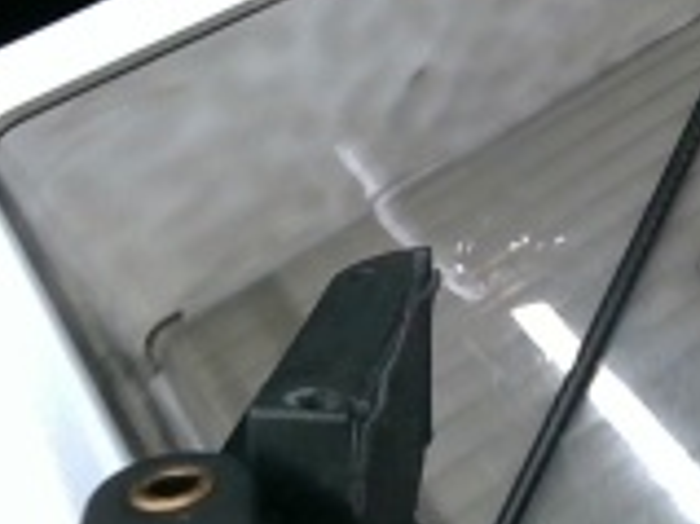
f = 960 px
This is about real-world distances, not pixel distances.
Compute the norm of the vector from the point at <552, 72> to the point at <693, 187>.
It's about 53mm.

Of the two, the point at <570, 517> and the point at <19, 310>, which is closest to the camera?
The point at <570, 517> is closer.

How far is the point at <552, 72> from where the picture was taken?
It's roughly 267mm from the lens.

Estimate the distance from the camera to the point at <59, 191>.
About 214mm.

Is it more than 90mm from the camera to the point at <37, 248>? Reply YES or NO.
YES

